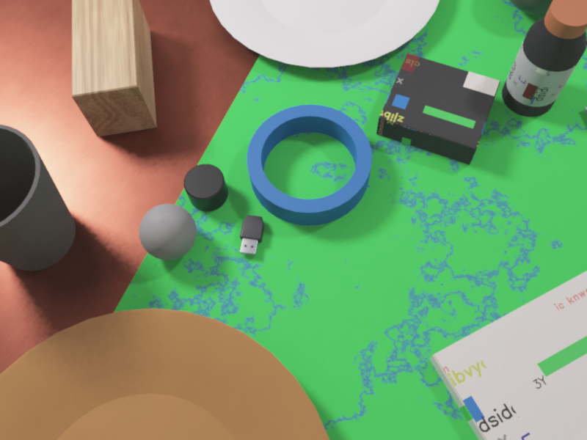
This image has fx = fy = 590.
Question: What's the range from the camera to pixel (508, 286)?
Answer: about 17.4 in

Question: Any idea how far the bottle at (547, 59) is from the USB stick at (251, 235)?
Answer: about 10.1 in

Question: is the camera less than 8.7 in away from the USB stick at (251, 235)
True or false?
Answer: false

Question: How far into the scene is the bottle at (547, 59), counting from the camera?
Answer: about 17.3 in

